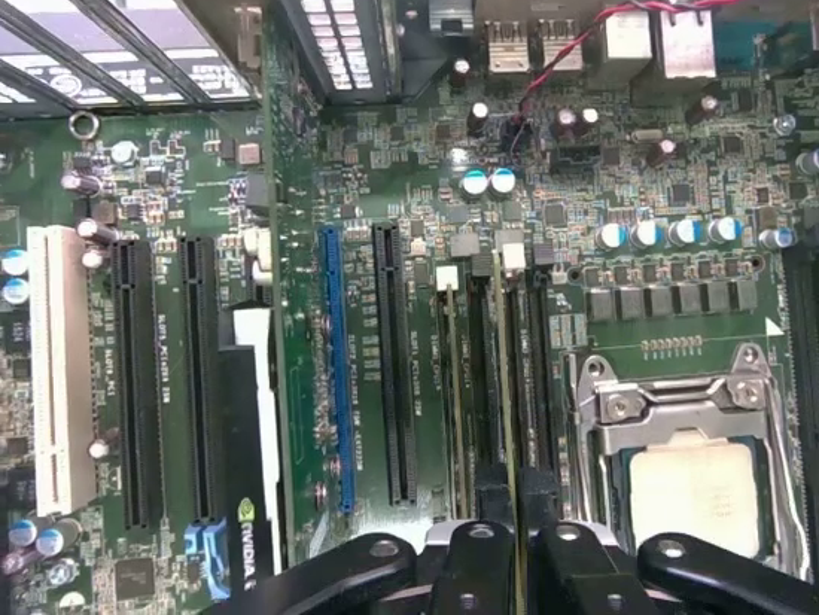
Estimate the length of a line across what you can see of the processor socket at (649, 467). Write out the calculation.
Physical size: about 7.5 cm
Endpoints: (573, 473), (787, 459)
Size in pixels = sqrt((787 - 573)^2 + (473 - 459)^2) = 214 px
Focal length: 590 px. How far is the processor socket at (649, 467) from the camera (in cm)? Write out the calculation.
Depth = focal length * physical size / size in pixels = 590 * 7.5 / 214 = 20.7 cm
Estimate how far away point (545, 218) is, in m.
0.204
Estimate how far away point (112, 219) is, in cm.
18.9
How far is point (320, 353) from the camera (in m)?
0.163
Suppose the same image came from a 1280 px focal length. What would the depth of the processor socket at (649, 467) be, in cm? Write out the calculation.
Depth = focal length * physical size / size in pixels = 1280 * 7.5 / 214 = 44.9 cm
